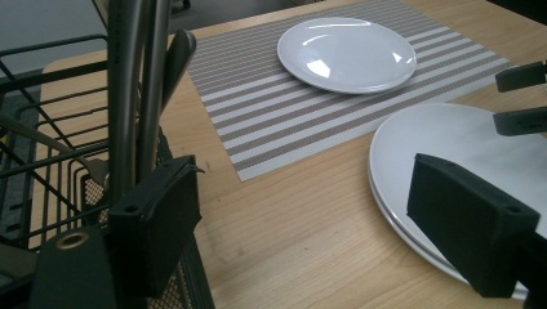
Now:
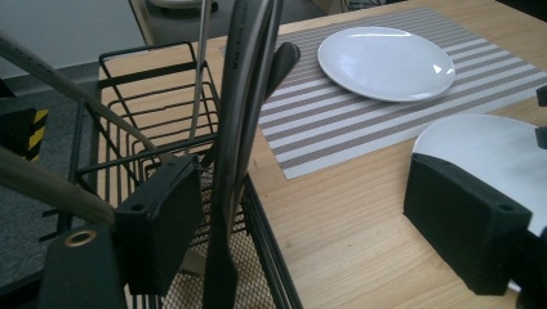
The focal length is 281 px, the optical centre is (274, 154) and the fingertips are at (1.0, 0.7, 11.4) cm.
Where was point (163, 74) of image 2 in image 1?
[78, 73]
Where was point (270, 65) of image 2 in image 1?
[163, 56]
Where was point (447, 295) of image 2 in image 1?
[405, 295]
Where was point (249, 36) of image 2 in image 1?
[130, 23]
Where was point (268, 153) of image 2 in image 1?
[223, 155]
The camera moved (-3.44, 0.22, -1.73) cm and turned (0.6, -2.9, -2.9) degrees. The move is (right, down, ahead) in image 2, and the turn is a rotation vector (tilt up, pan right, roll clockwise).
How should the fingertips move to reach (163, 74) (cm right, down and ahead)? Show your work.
Same point in image 1: (78, 73)
Lens distortion: small
With the camera's turn undone = (78, 73) rotated by (-0.6, 2.9, 2.9) degrees = (103, 70)
Parallax in x = 103 - 163 = -60 px
Pixels from centre = 103 - 274 = -171 px
Depth = (focal length * move right - pixels from centre * move ahead) / parallax = (281 * (-3.44) - (-171) * (-1.73)) / (-60) = (-966.64 - 295.83) / (-60) = -1262.47 / (-60) = 21.0 cm
Right of the camera ≈ -8.4 cm
Down from the camera ≈ -6.1 cm
Offset = (right, down, depth) - fingertips = (-8.4, -6.1, 21.0) - (1.0, 0.7, 11.4) = (-9.4, -6.8, 9.6) cm
Between the fingers? no
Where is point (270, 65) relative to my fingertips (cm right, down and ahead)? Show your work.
Same point in image 1: (163, 56)
Lens distortion: small
With the camera's turn undone = (163, 56) rotated by (-0.6, 2.9, 2.9) degrees = (184, 56)
Parallax in x = 184 - 270 = -86 px
Pixels from centre = 184 - 274 = -90 px
Depth = (focal length * move right - pixels from centre * move ahead) / parallax = (281 * (-3.44) - (-90) * (-1.73)) / (-86) = (-966.64 - 155.7) / (-86) = -1122.34 / (-86) = 13.1 cm
Right of the camera = (x - centre x) * depth / focal length = (270 - 274) * 13.1 / 281 = -0.2 cm
Down from the camera = (y - centre y) * depth / focal length = (65 - 154) * 13.1 / 281 = -4.1 cm
Offset = (right, down, depth) - fingertips = (-0.2, -4.1, 13.1) - (1.0, 0.7, 11.4) = (-1.2, -4.8, 1.7) cm
Between the fingers? no
